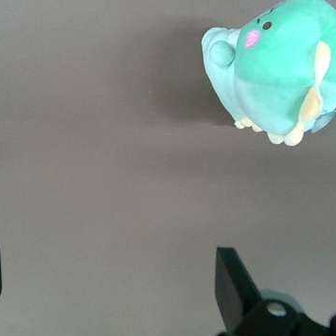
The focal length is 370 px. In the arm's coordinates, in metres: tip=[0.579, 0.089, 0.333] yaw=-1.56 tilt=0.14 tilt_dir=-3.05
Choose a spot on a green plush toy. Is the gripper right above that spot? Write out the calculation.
Green plush toy: pixel (285, 68)
Going straight down, the gripper lands at: (121, 104)
Offset right in the image ≈ 0.140 m
Offset up in the image ≈ 0.064 m
Image right, in the arm's axes = (cos(yaw), sin(yaw)) = (cos(-1.56), sin(-1.56)) = (0.011, -1.000)
Image up, in the arm's axes = (-sin(yaw), cos(yaw)) = (1.000, 0.011)
Move = offset right * image right + offset up * image up = 0.140 * (0.011, -1.000) + 0.064 * (1.000, 0.011) = (0.066, -0.139) m
Target = tip + move = (0.579, 0.089) + (0.066, -0.139) = (0.645, -0.050) m
Distance to move = sqrt(0.066^2 + (-0.139)^2) = 0.154 m
Lined up (within 0.02 m)? 0.154 >= 0.02, so no
